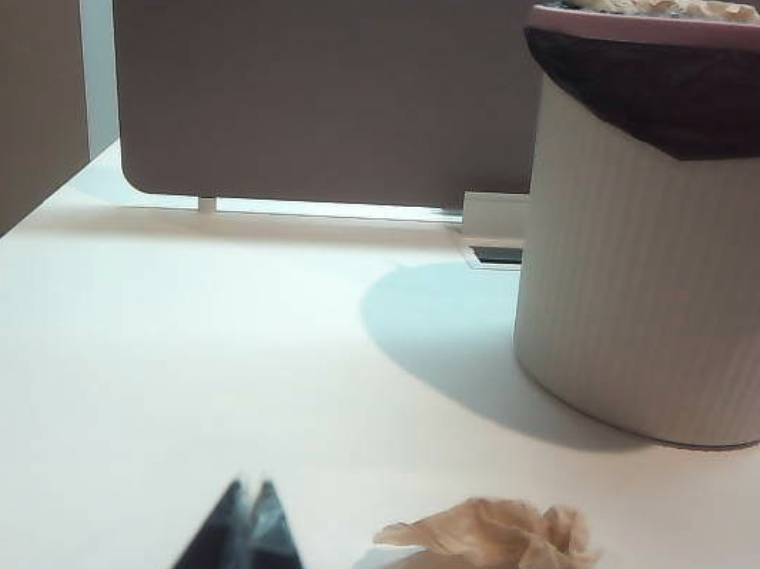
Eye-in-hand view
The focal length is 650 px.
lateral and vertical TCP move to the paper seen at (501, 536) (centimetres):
right 9.6 / down 19.3
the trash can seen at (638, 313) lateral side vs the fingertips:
right
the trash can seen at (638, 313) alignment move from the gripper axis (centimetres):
right 20.5 / down 15.1
